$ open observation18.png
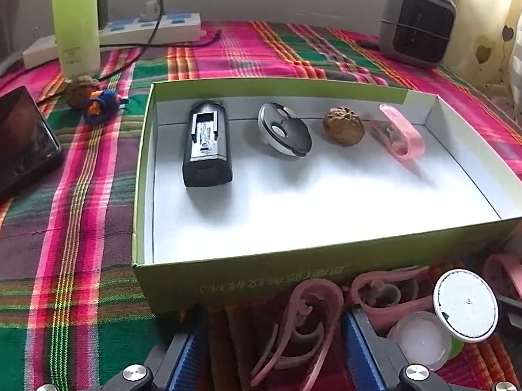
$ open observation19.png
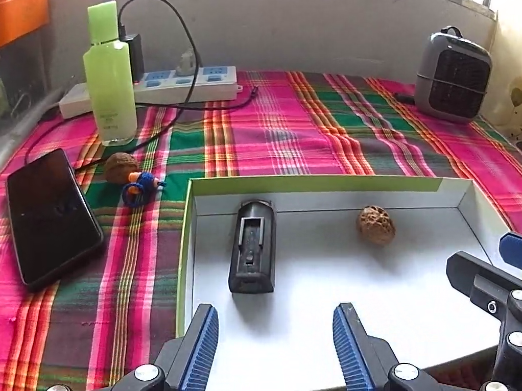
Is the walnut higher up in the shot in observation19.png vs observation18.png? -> No.
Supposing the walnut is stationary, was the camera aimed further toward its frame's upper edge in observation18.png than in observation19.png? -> No.
